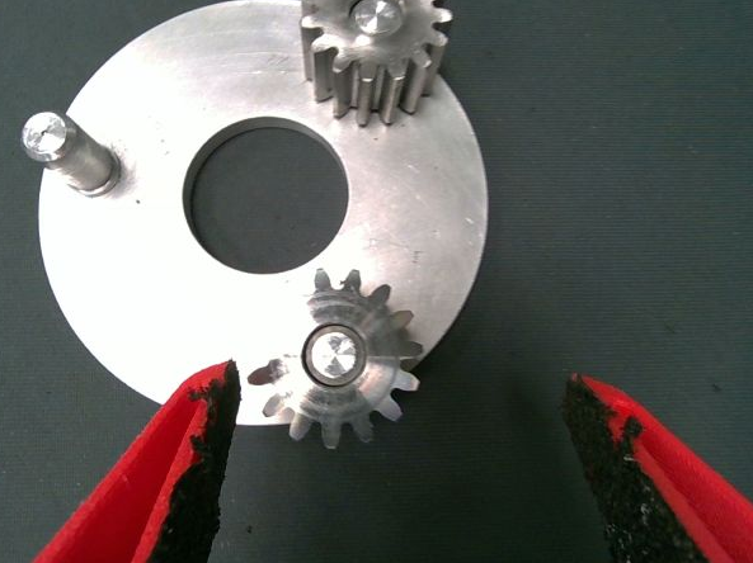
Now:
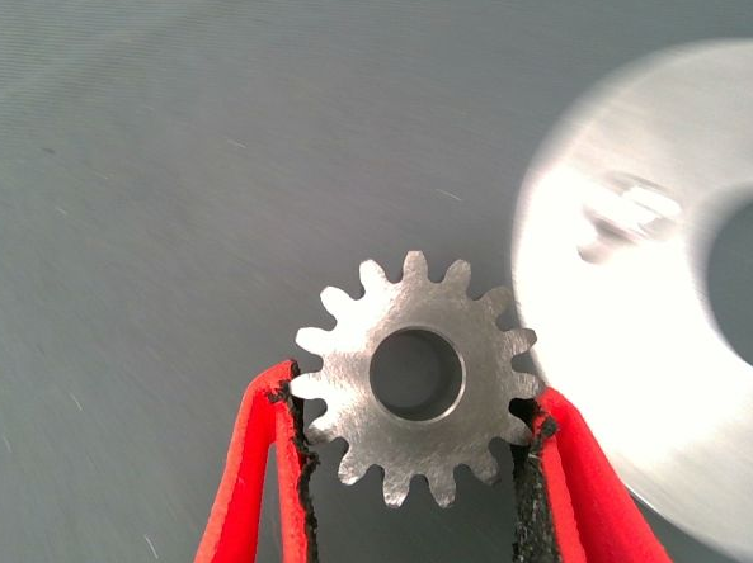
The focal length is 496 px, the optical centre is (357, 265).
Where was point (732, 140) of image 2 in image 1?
[216, 82]
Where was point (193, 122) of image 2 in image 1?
out of view
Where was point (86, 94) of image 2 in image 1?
out of view
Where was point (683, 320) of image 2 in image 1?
[171, 237]
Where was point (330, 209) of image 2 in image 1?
out of view
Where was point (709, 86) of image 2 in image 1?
[203, 39]
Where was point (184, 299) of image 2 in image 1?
out of view
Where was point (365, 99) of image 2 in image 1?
out of view
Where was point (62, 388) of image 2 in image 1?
out of view
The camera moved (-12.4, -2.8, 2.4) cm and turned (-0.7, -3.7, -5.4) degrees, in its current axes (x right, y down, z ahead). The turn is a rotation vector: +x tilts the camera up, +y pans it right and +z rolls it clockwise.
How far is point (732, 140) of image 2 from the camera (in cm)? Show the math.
Same point in image 1: (216, 82)
Lens distortion: small
With the camera's turn undone = (216, 82) rotated by (0.7, 3.7, 5.4) degrees = (267, 67)
Shift in x = 267 - 732 = -465 px
Pixels from centre = 267 - 357 = -90 px
Depth = (focal length · move right - pixels from centre · move ahead) / shift = (496 · (-12.4) - (-90) · 2.4) / (-465) = (-6150.4 - (-216)) / (-465) = -5934.4 / (-465) = 12.8 cm
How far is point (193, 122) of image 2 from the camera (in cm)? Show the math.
Same point in image 1: out of view, so can't triangulate
Depth ≈ 14.0 cm
